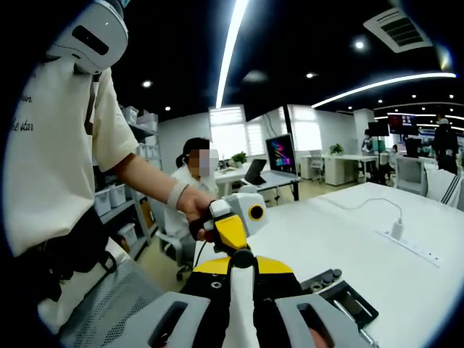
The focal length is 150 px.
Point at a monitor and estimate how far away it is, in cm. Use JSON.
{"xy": [280, 152], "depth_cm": 90.6}
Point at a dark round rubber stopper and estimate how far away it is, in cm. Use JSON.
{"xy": [242, 259], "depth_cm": 11.8}
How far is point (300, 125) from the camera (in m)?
4.46
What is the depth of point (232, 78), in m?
2.84
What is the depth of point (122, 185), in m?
1.41
